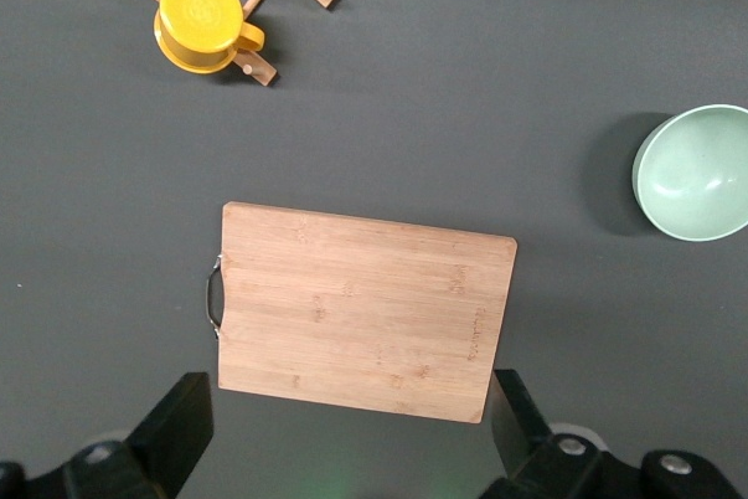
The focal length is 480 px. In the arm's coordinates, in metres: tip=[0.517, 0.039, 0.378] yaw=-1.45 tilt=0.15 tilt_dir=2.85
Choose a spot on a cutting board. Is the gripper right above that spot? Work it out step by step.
Cutting board: pixel (350, 310)
Where the gripper would land: (394, 198)
Offset right in the picture ≈ -0.053 m
Offset up in the picture ≈ -0.133 m
Picture right, in the arm's axes = (cos(yaw), sin(yaw)) = (cos(-1.45), sin(-1.45)) = (0.121, -0.993)
Picture up, in the arm's axes = (-sin(yaw), cos(yaw)) = (0.993, 0.121)
Move = offset right · picture right + offset up · picture up = -0.053 · (0.121, -0.993) + (-0.133) · (0.993, 0.121) = (-0.138, 0.037) m
Goal = tip + move = (0.517, 0.039) + (-0.138, 0.037) = (0.379, 0.076) m
Length of the move = √((-0.138)² + 0.037²) = 0.143 m
Lined up (within 0.02 m)? 0.143 ≥ 0.02, so no
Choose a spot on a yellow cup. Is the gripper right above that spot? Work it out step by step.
Yellow cup: pixel (201, 29)
Where the gripper would land: (394, 198)
Offset right in the picture ≈ -0.156 m
Offset up in the picture ≈ 0.166 m
Picture right, in the arm's axes = (cos(yaw), sin(yaw)) = (cos(-1.45), sin(-1.45)) = (0.121, -0.993)
Picture up, in the arm's axes = (-sin(yaw), cos(yaw)) = (0.993, 0.121)
Move = offset right · picture right + offset up · picture up = -0.156 · (0.121, -0.993) + 0.166 · (0.993, 0.121) = (0.146, 0.175) m
Goal = tip + move = (0.517, 0.039) + (0.146, 0.175) = (0.663, 0.214) m
Length of the move = √(0.146² + 0.175²) = 0.228 m
Lined up (within 0.02 m)? 0.228 ≥ 0.02, so no
